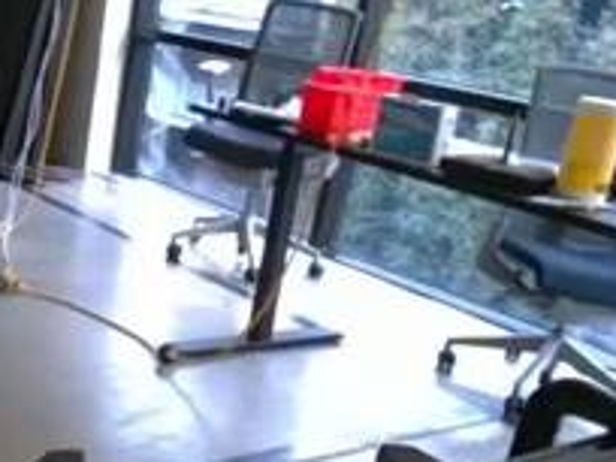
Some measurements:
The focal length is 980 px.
Relative to the camera, the spot at (31,303) sits at a depth of 3.3 meters.
Checking the spot at (28,179) against the spot at (481,73), the one with less depth is the spot at (481,73).
The spot at (427,282) appears at a camera distance of 4.1 meters.
The estimated depth of the spot at (203,215) from the camera is 4.8 meters.
Measured in 3D, the distance from the spot at (203,215) to the spot at (481,73) is 1.5 meters.
The spot at (143,158) sits 5.2 meters from the camera.
The camera's distance to the spot at (89,354) comes out to 2.9 meters.
The estimated distance from the spot at (427,282) to the spot at (31,303) is 1.7 meters.
